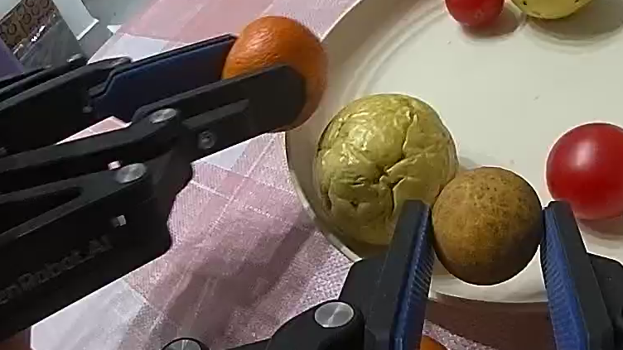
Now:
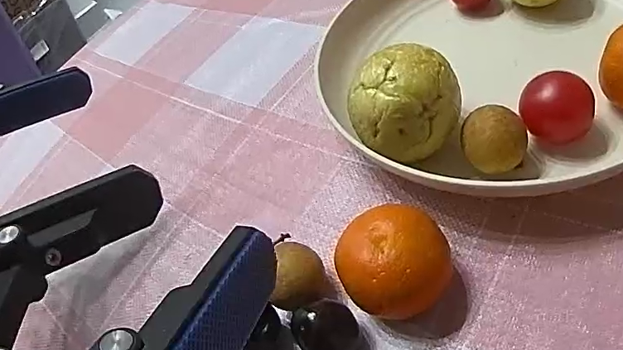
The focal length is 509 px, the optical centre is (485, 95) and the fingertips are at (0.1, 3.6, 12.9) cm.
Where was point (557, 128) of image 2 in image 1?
[599, 203]
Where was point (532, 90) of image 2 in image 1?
[563, 152]
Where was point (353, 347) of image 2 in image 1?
out of view
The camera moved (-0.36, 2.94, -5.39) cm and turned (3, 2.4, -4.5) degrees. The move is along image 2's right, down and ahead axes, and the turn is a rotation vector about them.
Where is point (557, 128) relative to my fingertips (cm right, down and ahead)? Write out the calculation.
Same point in image 1: (599, 203)
Lens distortion: small
Corrected for the turn = (599, 203) rotated by (-3, -2.4, 4.5) degrees = (568, 238)
Parallax in y = 238 − 128 = 110 px
Pixels from centre = 238 − 95 = 143 px
Depth = (focal length × move down − pixels from centre × move ahead) ÷ parallax = (509 × 2.94 − 143 × (-5.39)) ÷ 110 = (1496.46 − (-770.77)) ÷ 110 = 2267.23 ÷ 110 = 20.6 cm
Right of the camera = (x − centre x) × depth ÷ focal length = (557 − 485) × 20.6 ÷ 509 = 2.9 cm
Down from the camera = (y − centre y) × depth ÷ focal length = (128 − 95) × 20.6 ÷ 509 = 1.3 cm
Offset = (right, down, depth) − fingertips = (2.9, 1.3, 20.6) − (0.1, 3.6, 12.9) = (2.8, -2.3, 7.7) cm
Is that point where the fingertips would close? no
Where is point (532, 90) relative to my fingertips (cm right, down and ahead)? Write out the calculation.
Same point in image 1: (563, 152)
Lens distortion: small
Corrected for the turn = (563, 152) rotated by (-3, -2.4, 4.5) degrees = (536, 184)
Parallax in y = 184 − 90 = 94 px
Pixels from centre = 184 − 95 = 89 px
Depth = (focal length × move down − pixels from centre × move ahead) ÷ parallax = (509 × 2.94 − 89 × (-5.39)) ÷ 94 = (1496.46 − (-479.71)) ÷ 94 = 1976.17 ÷ 94 = 21.0 cm
Right of the camera = (x − centre x) × depth ÷ focal length = (532 − 485) × 21.0 ÷ 509 = 1.9 cm
Down from the camera = (y − centre y) × depth ÷ focal length = (90 − 95) × 21.0 ÷ 509 = -0.2 cm
Offset = (right, down, depth) − fingertips = (1.9, -0.2, 21.0) − (0.1, 3.6, 12.9) = (1.8, -3.8, 8.1) cm
Is that point where the fingertips would close? no
